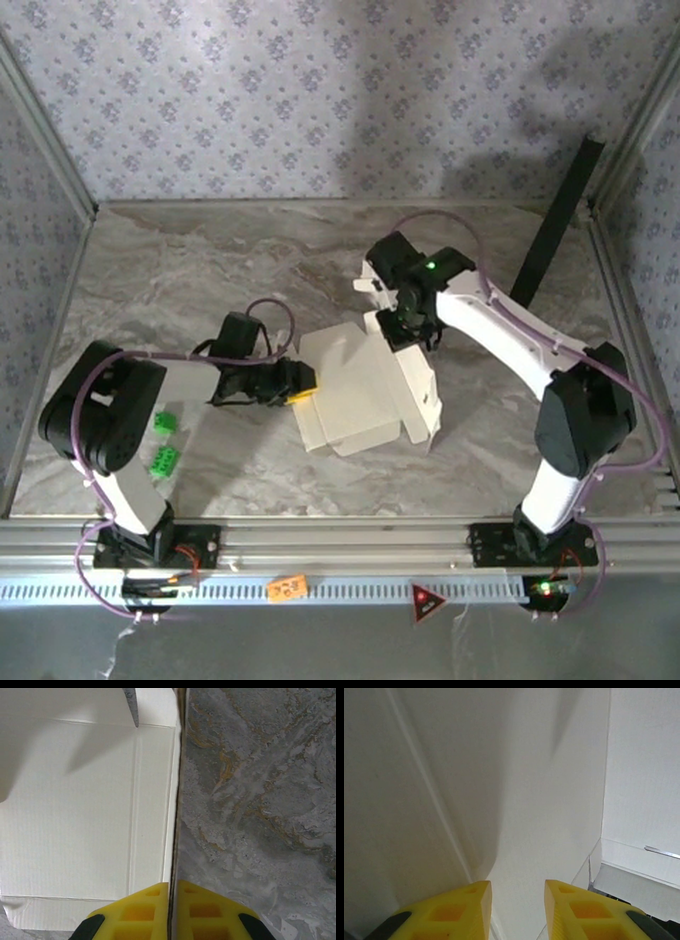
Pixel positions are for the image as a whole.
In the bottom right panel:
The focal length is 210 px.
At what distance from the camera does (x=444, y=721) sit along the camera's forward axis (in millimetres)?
64

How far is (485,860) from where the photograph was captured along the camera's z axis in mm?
93

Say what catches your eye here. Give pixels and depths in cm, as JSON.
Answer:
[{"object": "pale creased panel", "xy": [528, 793], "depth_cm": 10.9}]

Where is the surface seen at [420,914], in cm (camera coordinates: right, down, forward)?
(-2.9, 3.1, 6.2)

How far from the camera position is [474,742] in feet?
0.244

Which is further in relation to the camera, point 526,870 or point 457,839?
point 526,870

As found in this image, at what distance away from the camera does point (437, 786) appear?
0.218ft

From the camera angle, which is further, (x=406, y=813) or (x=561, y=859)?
(x=561, y=859)

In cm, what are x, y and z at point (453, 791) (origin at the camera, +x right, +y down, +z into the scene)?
(-2.1, -0.8, 7.2)

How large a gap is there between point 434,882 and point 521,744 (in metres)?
0.069

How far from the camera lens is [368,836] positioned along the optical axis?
53mm

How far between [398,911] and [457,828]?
0.032 meters

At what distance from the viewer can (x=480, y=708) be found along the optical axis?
0.073 meters

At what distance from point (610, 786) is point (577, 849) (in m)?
0.081

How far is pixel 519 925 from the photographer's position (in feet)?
0.450

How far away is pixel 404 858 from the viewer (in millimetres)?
62

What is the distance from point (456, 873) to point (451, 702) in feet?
0.199

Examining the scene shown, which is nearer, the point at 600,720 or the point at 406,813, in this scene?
the point at 406,813
